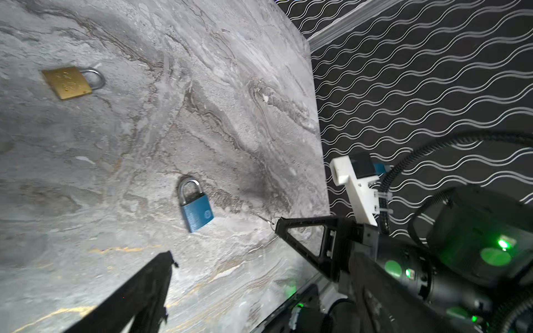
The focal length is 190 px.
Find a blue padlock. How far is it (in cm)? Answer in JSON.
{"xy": [197, 211], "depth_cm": 24.3}
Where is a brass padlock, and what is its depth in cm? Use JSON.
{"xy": [67, 81], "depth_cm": 17.0}
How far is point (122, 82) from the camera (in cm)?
21.4
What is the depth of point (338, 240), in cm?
20.7
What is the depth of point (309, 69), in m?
0.67
